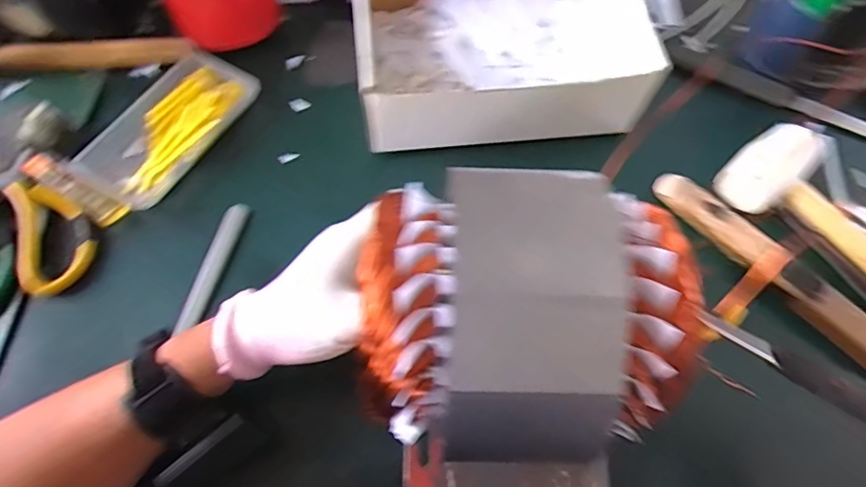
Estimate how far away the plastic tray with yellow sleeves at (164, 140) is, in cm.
45.2
